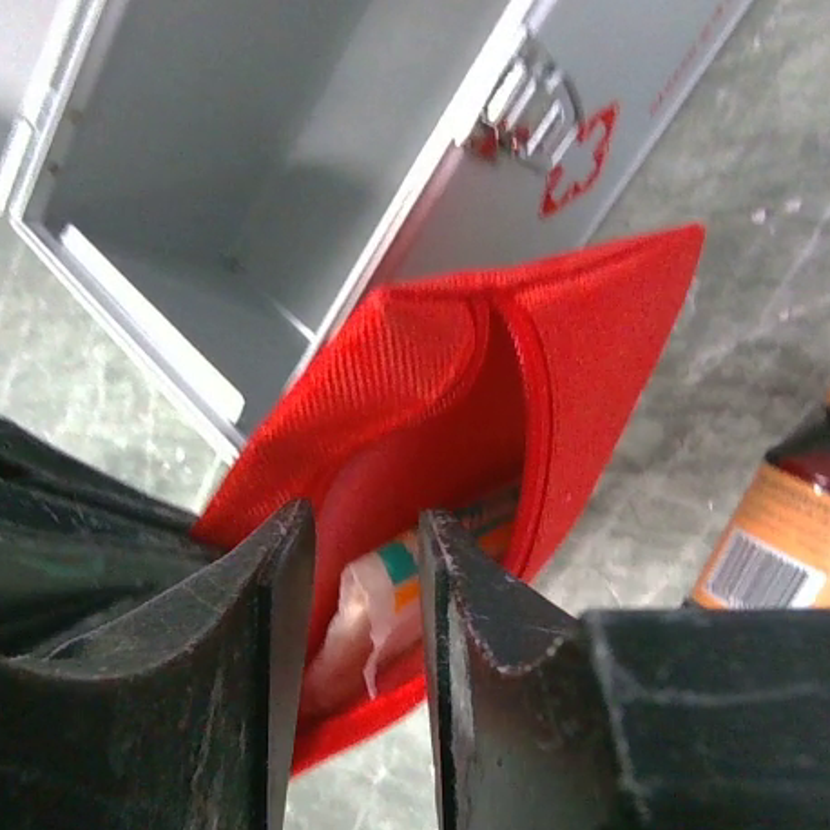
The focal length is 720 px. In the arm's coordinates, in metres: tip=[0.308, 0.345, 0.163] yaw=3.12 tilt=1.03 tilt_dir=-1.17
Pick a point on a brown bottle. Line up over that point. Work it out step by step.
Brown bottle: pixel (818, 530)
Where the gripper would land: (466, 498)
Gap right in the image ≈ 0.073 m
Gap up in the image ≈ -0.010 m
Image right, in the arm's axes = (cos(yaw), sin(yaw)) = (cos(3.12), sin(3.12)) = (-1.000, 0.022)
Image up, in the arm's axes = (-sin(yaw), cos(yaw)) = (-0.022, -1.000)
Move = gap right × image right + gap up × image up = 0.073 × (-1.000, 0.022) + (-0.010) × (-0.022, -1.000) = (-0.073, 0.012) m
Goal = tip + move = (0.308, 0.345) + (-0.073, 0.012) = (0.235, 0.357) m
Length of the move = √((-0.073)² + 0.012²) = 0.074 m
Lined up already (within 0.02 m)? 0.074 ≥ 0.02, so no
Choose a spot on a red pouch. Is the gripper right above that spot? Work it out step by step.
Red pouch: pixel (443, 345)
Where the gripper would land: (466, 498)
Gap right in the image ≈ 0.019 m, after correcting for the viewing angle (in raw pixels, the point is left of the landing spot)
Gap up in the image ≈ 0.032 m
Image right, in the arm's axes = (cos(yaw), sin(yaw)) = (cos(3.12), sin(3.12)) = (-1.000, 0.022)
Image up, in the arm's axes = (-sin(yaw), cos(yaw)) = (-0.022, -1.000)
Move = gap right × image right + gap up × image up = 0.019 × (-1.000, 0.022) + 0.032 × (-0.022, -1.000) = (-0.020, -0.032) m
Goal = tip + move = (0.308, 0.345) + (-0.020, -0.032) = (0.288, 0.313) m
Length of the move = √((-0.020)² + (-0.032)²) = 0.038 m
Lined up (within 0.02 m)? 0.038 ≥ 0.02, so no
